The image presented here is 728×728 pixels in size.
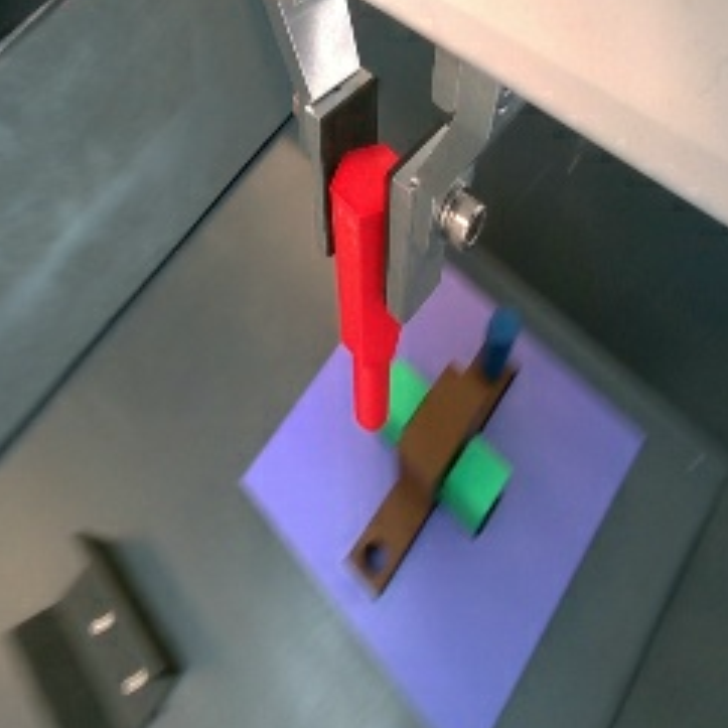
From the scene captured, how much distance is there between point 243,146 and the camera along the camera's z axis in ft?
1.821

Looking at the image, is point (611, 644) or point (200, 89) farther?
point (200, 89)

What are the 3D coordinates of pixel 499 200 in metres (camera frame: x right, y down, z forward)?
(0.132, -0.119, 0.460)

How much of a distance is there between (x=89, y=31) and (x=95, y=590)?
418 mm

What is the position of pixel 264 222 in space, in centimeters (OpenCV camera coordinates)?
(-11.5, -12.2, 53.7)

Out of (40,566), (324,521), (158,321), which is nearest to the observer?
(324,521)

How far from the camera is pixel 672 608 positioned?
1.242 feet

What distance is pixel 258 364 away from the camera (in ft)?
1.583

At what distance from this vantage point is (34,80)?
1.497 feet

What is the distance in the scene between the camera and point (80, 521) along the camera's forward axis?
1.465 feet

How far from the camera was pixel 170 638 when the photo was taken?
1.337 ft

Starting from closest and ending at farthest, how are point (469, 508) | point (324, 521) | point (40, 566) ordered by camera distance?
point (469, 508)
point (324, 521)
point (40, 566)

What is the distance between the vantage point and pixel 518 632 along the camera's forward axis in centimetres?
34.0

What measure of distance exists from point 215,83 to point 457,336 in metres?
0.360

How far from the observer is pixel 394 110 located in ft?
1.621

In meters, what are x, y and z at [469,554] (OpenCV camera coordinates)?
(0.080, 0.108, 0.359)

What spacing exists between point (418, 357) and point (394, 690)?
20.5 cm

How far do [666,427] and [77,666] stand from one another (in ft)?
1.772

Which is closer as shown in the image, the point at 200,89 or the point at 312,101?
the point at 312,101

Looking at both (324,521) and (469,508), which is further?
(324,521)

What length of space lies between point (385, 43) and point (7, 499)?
50.8 centimetres

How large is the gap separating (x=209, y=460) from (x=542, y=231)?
35.7 centimetres

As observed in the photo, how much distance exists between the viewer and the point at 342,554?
1.202ft
